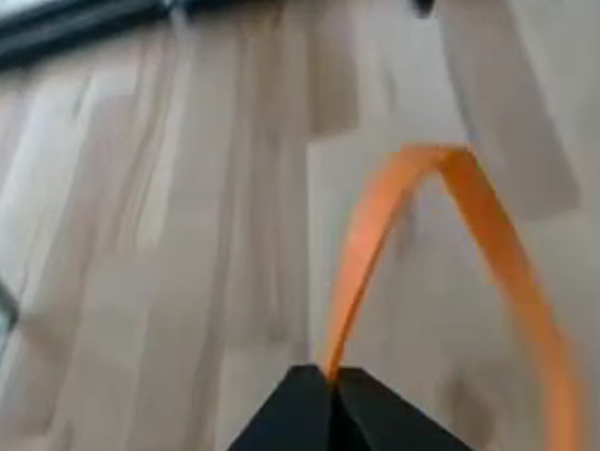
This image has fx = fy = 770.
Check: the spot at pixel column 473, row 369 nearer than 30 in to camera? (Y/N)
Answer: Y
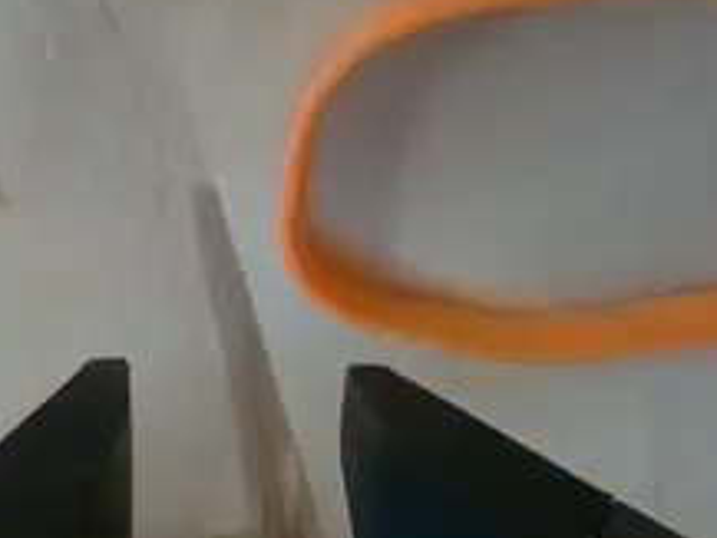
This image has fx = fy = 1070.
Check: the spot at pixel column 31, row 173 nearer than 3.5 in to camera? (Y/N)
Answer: N
